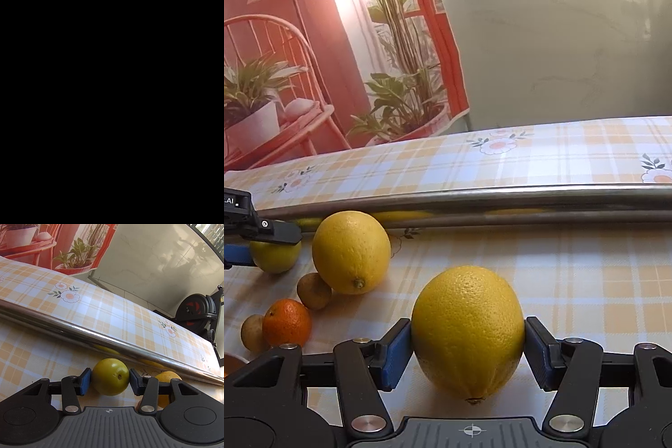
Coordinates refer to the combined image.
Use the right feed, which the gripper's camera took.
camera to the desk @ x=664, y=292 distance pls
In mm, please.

177 mm.

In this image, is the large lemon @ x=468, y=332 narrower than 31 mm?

No.

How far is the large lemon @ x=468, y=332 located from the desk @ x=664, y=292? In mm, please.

135 mm.

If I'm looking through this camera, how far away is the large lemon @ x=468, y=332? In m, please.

0.113 m.

